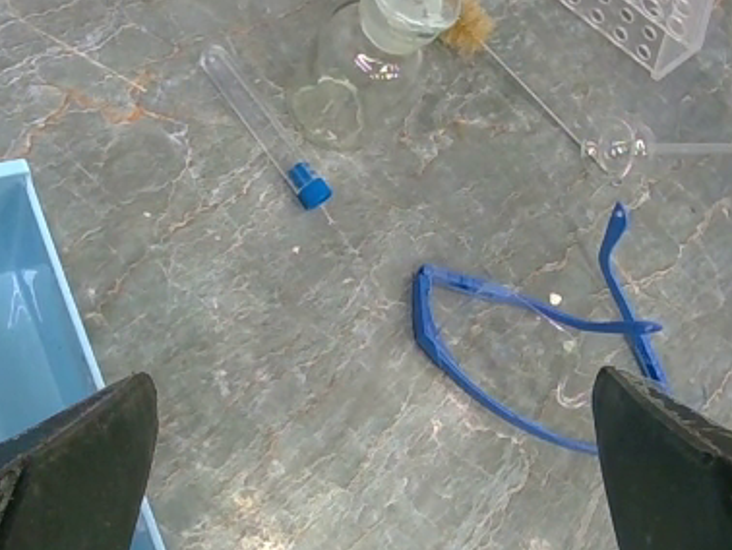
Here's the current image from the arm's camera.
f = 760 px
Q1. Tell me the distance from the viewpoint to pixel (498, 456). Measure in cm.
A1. The depth is 33 cm.

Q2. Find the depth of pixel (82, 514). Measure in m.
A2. Around 0.11 m.

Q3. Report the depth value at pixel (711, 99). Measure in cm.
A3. That's 49 cm.

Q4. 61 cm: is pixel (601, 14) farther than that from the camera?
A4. no

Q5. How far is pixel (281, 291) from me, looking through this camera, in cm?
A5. Maybe 32 cm.

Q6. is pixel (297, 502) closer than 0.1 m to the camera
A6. no

